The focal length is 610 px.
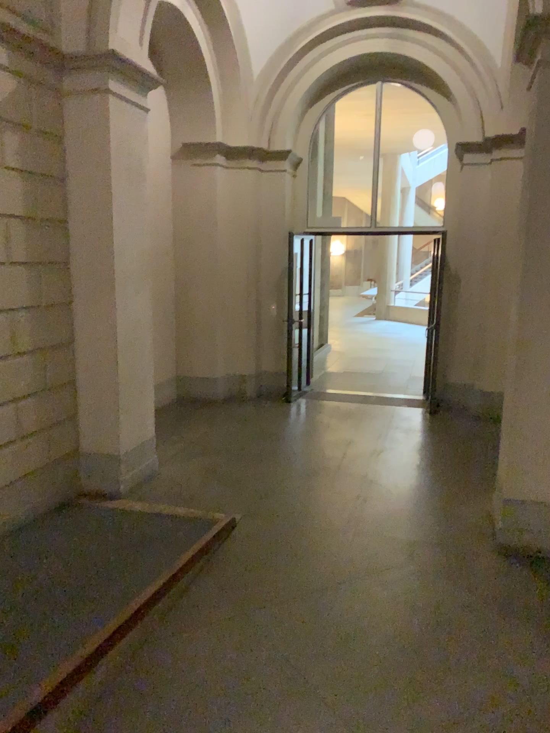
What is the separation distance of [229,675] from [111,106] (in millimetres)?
3571

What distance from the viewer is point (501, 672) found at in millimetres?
2680

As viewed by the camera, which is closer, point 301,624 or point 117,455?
point 301,624

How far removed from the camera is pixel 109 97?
4.13 meters

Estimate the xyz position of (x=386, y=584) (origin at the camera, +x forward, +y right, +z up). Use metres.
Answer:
(3.39, 0.62, -1.22)

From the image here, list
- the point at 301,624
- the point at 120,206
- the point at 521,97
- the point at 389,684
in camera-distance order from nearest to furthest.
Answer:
the point at 389,684 → the point at 301,624 → the point at 521,97 → the point at 120,206

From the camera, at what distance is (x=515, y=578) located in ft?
11.4

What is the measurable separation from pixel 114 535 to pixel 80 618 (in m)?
1.00

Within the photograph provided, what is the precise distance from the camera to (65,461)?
4418mm

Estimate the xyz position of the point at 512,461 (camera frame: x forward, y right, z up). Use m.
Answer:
(3.77, 1.46, -0.60)

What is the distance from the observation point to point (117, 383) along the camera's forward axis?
4.41 meters

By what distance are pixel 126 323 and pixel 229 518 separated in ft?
5.18

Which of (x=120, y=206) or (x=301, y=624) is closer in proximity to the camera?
(x=301, y=624)

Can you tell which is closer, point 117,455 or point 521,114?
point 521,114

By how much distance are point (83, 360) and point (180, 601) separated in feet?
6.65

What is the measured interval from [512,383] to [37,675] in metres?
3.00

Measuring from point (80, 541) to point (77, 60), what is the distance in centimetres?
312

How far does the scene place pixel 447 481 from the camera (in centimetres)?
492

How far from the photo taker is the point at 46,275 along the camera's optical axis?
13.3 feet

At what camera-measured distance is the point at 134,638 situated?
2842mm

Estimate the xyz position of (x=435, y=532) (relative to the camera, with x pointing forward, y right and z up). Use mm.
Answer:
(4020, 1050, -1110)

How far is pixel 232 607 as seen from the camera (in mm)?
3141

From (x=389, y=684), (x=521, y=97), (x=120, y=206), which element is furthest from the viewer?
(x=120, y=206)
